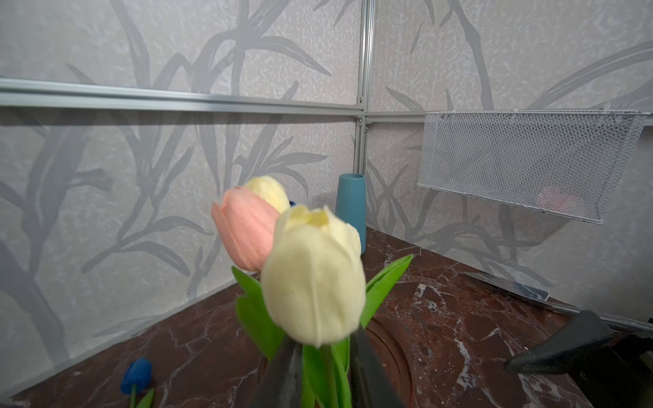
To make the yellow tulip at x=264, y=186 as far from the camera as the blue tulip at x=137, y=377, which way would the yellow tulip at x=264, y=186 need to move, away from the camera or toward the camera?
away from the camera
Moving the center of a region of interest from the pink tulip at x=246, y=217 over to the blue tulip at x=137, y=377, is the horizontal move to the left or right?
left
Drawing a vertical divider line midway between the pink tulip at x=246, y=217 and the blue tulip at x=137, y=377, which side of it is the blue tulip at x=137, y=377 on, left or right?
left
Imagine walking toward the camera from a point far beyond both objects along its line of sight. Which would you reach first, the yellow tulip at x=264, y=186 or the blue tulip at x=137, y=377?
the blue tulip
If the screen darkens row by row starting at the bottom, which of the pink tulip at x=246, y=217 or the blue tulip at x=137, y=377 goes dark first?
the blue tulip
